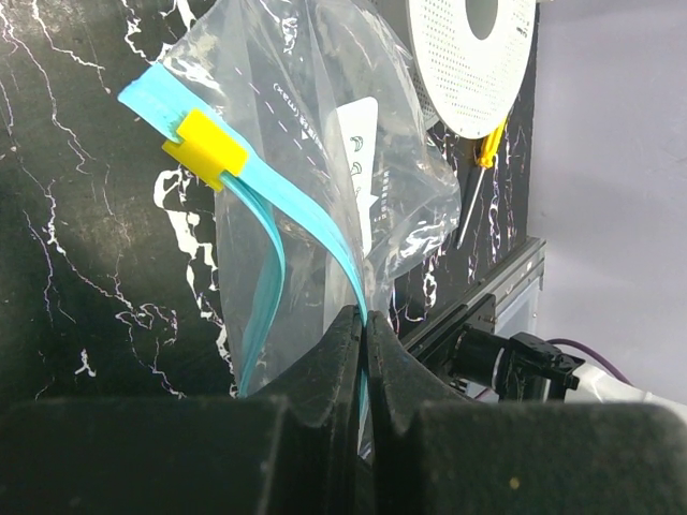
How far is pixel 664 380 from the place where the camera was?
677 millimetres

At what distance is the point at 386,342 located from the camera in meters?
0.107

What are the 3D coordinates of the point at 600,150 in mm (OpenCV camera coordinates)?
(362, -150, 630)

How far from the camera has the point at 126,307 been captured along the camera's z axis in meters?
0.248

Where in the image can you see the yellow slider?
[204, 148]

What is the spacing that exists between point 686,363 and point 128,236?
75.6 centimetres

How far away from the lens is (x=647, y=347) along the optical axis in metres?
0.679

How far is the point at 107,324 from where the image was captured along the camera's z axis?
0.242 metres

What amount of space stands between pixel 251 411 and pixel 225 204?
255 mm

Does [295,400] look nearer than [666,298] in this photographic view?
Yes

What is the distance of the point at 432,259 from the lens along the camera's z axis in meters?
0.483

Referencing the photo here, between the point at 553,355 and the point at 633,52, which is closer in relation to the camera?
the point at 553,355

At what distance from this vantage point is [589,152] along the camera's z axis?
2.098ft

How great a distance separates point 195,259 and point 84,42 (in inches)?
4.68

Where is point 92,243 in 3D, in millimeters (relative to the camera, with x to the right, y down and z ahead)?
(-121, -7, 230)

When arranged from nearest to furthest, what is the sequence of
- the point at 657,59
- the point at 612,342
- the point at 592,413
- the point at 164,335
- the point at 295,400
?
the point at 592,413 → the point at 295,400 → the point at 164,335 → the point at 657,59 → the point at 612,342

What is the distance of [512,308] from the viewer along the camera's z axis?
68.8cm

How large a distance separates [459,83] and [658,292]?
0.516 metres
